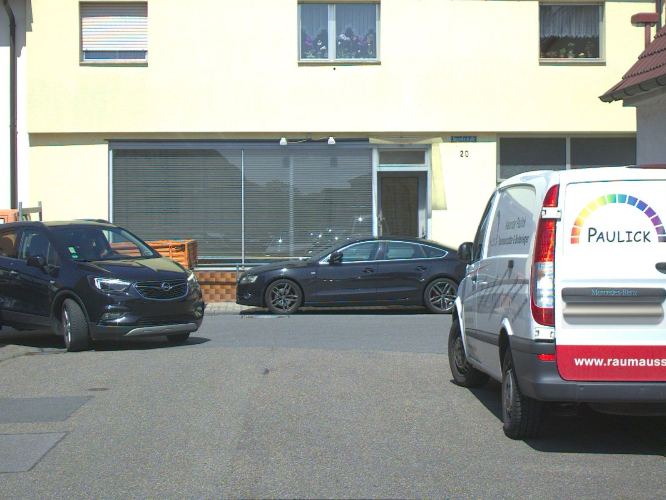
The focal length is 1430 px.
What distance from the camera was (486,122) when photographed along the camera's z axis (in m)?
27.9

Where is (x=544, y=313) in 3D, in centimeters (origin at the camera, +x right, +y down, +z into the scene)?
(136, 40, 920)

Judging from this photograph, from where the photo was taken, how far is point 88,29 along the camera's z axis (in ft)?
90.9

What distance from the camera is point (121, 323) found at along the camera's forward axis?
17554 millimetres

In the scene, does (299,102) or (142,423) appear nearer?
(142,423)

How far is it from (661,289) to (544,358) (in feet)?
2.80

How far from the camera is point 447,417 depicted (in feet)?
36.6

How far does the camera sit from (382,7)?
28.4m

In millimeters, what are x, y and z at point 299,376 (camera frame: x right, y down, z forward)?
(-335, 1244, 14154)

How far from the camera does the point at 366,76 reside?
91.2ft

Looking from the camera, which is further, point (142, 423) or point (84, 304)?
point (84, 304)

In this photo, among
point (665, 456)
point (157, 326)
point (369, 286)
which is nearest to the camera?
point (665, 456)

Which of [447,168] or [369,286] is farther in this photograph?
[447,168]

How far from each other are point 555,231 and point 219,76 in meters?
19.3

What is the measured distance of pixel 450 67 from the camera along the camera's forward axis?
27.8 m

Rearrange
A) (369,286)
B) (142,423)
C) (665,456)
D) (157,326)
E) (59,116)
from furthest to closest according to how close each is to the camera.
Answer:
1. (59,116)
2. (369,286)
3. (157,326)
4. (142,423)
5. (665,456)

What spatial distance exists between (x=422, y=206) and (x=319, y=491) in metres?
24.2

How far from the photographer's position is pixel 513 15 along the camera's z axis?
27.8m

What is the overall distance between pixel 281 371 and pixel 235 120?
44.9ft

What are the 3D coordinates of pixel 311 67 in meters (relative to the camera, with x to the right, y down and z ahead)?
(-0.41, -3.52, 27.75)

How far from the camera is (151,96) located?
27.7 m

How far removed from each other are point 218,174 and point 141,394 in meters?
19.4

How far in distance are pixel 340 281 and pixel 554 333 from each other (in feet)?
52.7
